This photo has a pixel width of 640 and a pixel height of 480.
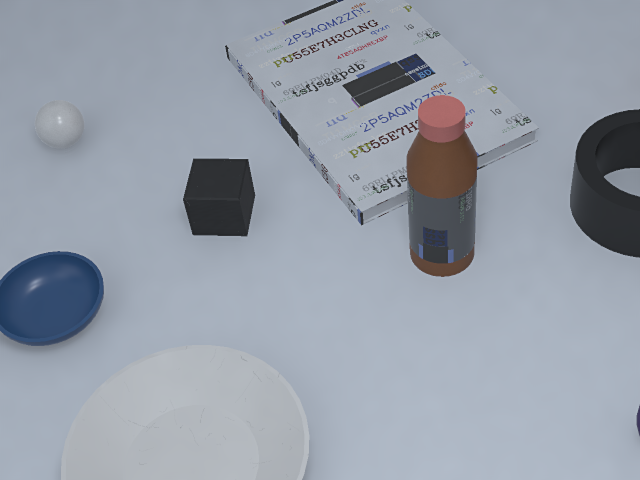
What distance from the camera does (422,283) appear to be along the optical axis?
759 millimetres

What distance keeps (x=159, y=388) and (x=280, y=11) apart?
16.47 inches

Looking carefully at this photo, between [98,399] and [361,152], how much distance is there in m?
0.28

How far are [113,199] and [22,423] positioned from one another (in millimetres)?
205

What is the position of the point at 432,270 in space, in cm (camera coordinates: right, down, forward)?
(8.0, 2.2, 75.8)

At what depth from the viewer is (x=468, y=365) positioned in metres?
0.71

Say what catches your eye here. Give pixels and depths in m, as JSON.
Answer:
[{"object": "bowl", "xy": [49, 298], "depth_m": 0.776}, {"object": "bottle", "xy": [442, 189], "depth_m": 0.693}]

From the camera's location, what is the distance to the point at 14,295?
773 millimetres

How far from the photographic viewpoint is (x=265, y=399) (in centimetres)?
69.0

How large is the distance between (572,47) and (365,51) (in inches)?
6.98

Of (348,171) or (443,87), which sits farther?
(443,87)

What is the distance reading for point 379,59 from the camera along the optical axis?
0.90 metres

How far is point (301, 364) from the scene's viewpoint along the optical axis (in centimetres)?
72.3

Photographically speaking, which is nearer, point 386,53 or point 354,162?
point 354,162

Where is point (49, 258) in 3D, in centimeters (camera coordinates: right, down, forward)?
(-19.9, 1.4, 78.1)

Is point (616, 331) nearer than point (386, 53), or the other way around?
point (616, 331)

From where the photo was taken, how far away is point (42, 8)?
1016 millimetres

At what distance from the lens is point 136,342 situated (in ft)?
2.45
